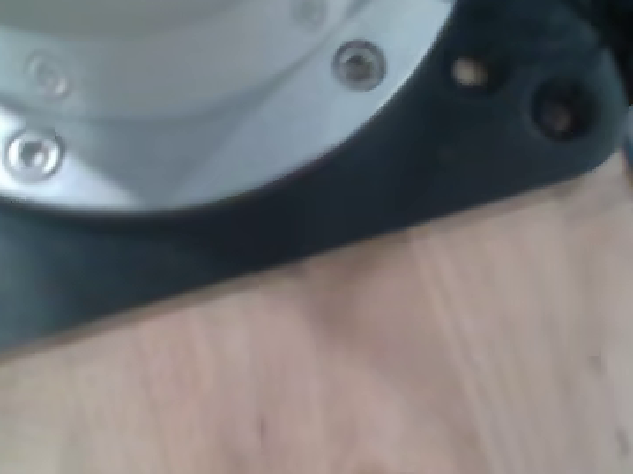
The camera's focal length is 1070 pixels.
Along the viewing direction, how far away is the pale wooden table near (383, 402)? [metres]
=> around 0.19 m
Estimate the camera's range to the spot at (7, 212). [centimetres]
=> around 19 cm
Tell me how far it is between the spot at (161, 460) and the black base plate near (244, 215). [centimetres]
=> around 4 cm
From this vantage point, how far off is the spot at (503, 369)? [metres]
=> around 0.19 m
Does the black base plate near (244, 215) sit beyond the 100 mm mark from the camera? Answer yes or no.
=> yes
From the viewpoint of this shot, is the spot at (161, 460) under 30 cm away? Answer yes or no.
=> yes
